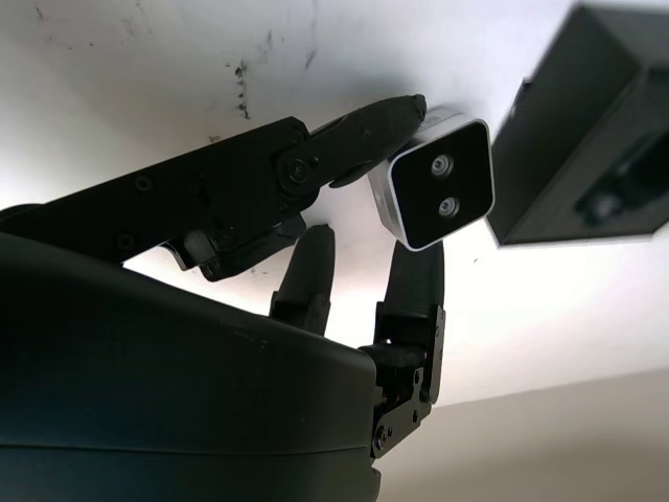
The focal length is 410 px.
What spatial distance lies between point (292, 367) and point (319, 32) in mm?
107

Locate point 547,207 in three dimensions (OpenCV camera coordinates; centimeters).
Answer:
(8.0, -1.7, 16.1)

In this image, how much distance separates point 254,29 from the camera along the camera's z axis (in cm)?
12.6

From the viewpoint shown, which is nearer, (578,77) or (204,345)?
(204,345)

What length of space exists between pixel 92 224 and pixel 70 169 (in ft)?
0.362

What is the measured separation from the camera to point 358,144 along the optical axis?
4.01 inches

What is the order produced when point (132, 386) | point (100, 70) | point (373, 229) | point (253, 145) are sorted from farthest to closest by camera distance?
point (373, 229)
point (100, 70)
point (253, 145)
point (132, 386)

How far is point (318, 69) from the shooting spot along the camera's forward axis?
139 mm

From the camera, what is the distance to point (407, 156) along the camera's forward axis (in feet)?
0.407

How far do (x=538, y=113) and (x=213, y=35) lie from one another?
0.391 feet

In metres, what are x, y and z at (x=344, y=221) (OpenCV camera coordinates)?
(0.000, -0.015, 0.199)

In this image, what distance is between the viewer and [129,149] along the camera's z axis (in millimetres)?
152

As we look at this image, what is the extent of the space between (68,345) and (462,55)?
0.472ft

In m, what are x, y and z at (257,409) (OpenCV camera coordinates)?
(-0.014, 0.026, 0.067)

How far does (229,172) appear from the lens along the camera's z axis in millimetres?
82

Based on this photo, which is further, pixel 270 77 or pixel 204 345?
pixel 270 77

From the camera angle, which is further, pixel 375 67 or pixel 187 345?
pixel 375 67

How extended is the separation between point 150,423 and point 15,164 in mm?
146

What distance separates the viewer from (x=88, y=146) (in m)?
0.149

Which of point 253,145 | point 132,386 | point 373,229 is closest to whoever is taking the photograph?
point 132,386

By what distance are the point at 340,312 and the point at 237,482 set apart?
207 millimetres

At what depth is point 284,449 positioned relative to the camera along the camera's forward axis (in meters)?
0.071

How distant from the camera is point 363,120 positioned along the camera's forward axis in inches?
4.07
